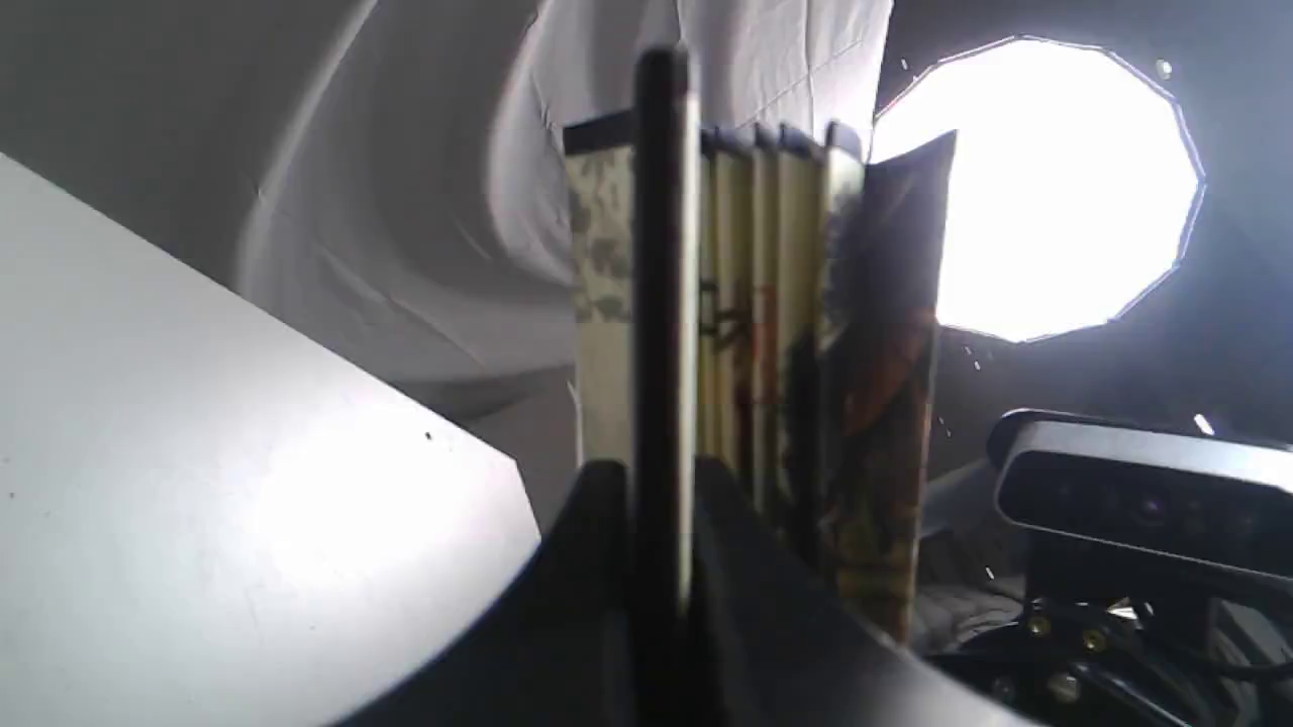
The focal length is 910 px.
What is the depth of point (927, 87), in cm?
247.3
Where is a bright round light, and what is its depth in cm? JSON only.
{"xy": [1029, 193], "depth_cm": 237.5}
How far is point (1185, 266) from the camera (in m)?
2.339
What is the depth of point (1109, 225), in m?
2.324
